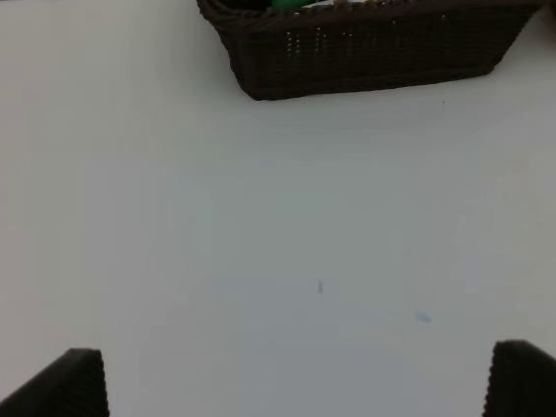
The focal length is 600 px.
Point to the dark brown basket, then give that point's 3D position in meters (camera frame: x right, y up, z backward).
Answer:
(374, 37), at (0.078, 0.138, -0.486)

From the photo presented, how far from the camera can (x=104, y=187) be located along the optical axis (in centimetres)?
47.1

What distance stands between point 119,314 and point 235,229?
103 mm

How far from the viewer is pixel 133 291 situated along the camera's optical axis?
1.366 ft

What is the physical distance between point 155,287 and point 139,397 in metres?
0.078

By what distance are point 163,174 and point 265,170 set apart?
8.1cm

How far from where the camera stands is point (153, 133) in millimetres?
507

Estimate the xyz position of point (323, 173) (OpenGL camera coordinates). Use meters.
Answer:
(0.037, 0.028, -0.483)

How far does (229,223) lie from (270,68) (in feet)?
0.458

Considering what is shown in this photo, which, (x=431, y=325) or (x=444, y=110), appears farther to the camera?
(x=444, y=110)

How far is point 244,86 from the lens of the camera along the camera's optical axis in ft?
1.732

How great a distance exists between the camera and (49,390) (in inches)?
3.91

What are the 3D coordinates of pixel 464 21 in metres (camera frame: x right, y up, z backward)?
(0.150, 0.150, -0.486)

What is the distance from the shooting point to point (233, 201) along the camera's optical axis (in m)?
0.465

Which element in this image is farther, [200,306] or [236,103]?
[236,103]

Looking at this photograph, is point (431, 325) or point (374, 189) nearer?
point (431, 325)

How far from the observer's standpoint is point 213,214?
0.456 meters

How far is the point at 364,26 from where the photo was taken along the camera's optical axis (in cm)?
47.4
